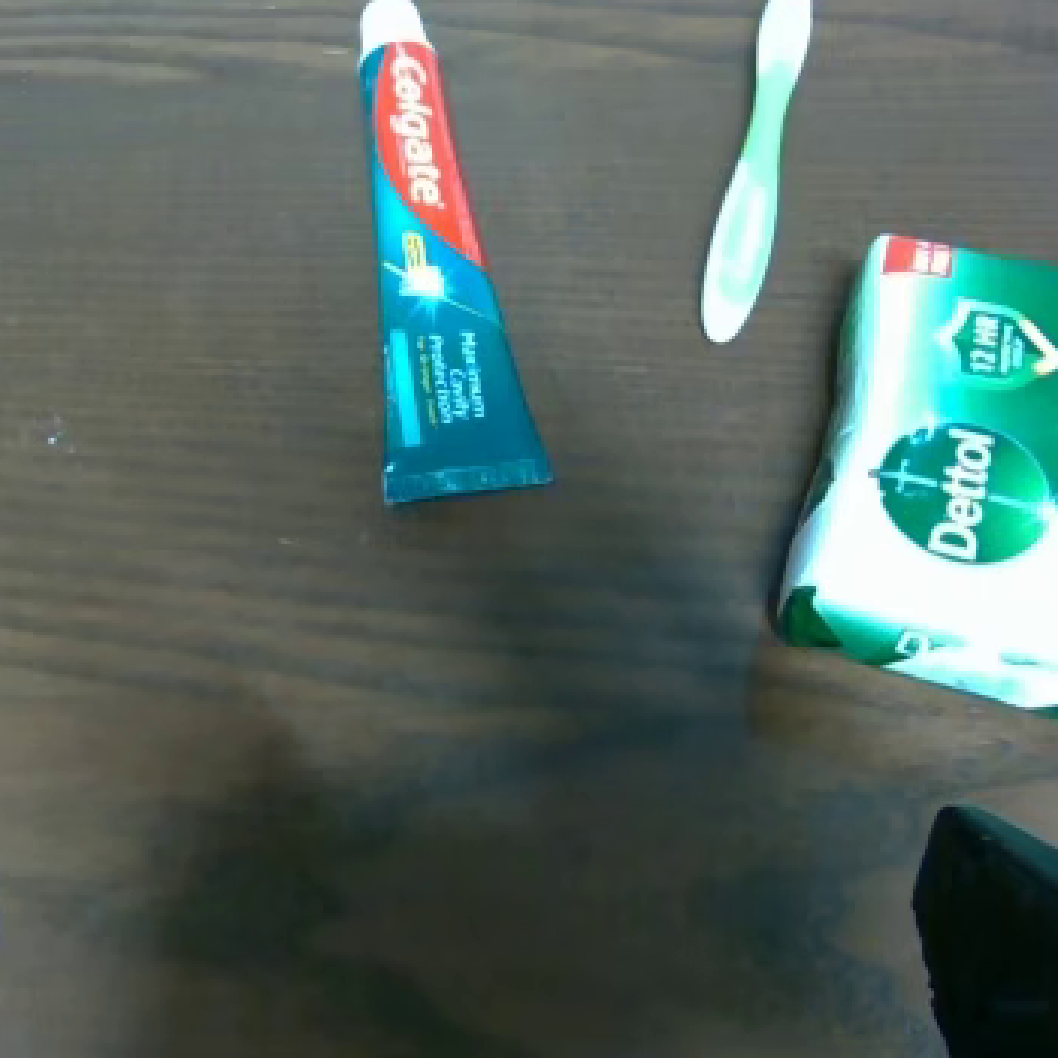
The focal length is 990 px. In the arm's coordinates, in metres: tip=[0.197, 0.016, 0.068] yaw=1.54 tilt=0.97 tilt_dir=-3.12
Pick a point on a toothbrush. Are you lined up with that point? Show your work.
Toothbrush: at (745, 222)
Spot straight below the gripper: (452, 949)
Offset right in the picture ≈ 0.069 m
Offset up in the picture ≈ 0.155 m
Picture right, in the arm's axes = (cos(yaw), sin(yaw)) = (cos(1.54), sin(1.54)) = (0.031, 1.000)
Picture up, in the arm's axes = (-sin(yaw), cos(yaw)) = (-1.000, 0.031)
Move = offset right × picture right + offset up × picture up = 0.069 × (0.031, 1.000) + 0.155 × (-1.000, 0.031) = (-0.153, 0.074) m
New position = tip + move = (0.197, 0.016) + (-0.153, 0.074) = (0.044, 0.090) m
Length of the move = √((-0.153)² + 0.074²) = 0.170 m
Lined up (within 0.02 m)? 0.170 ≥ 0.02, so no
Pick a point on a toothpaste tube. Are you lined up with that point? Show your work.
Toothpaste tube: at (464, 442)
Spot straight below the gripper: (452, 949)
Offset right in the picture ≈ 0.003 m
Offset up in the picture ≈ 0.095 m
Picture right, in the arm's axes = (cos(yaw), sin(yaw)) = (cos(1.54), sin(1.54)) = (0.031, 1.000)
Picture up, in the arm's axes = (-sin(yaw), cos(yaw)) = (-1.000, 0.031)
Move = offset right × picture right + offset up × picture up = 0.003 × (0.031, 1.000) + 0.095 × (-1.000, 0.031) = (-0.095, 0.006) m
New position = tip + move = (0.197, 0.016) + (-0.095, 0.006) = (0.102, 0.022) m
Length of the move = √((-0.095)² + 0.006²) = 0.095 m
Lined up (within 0.02 m)? 0.095 ≥ 0.02, so no
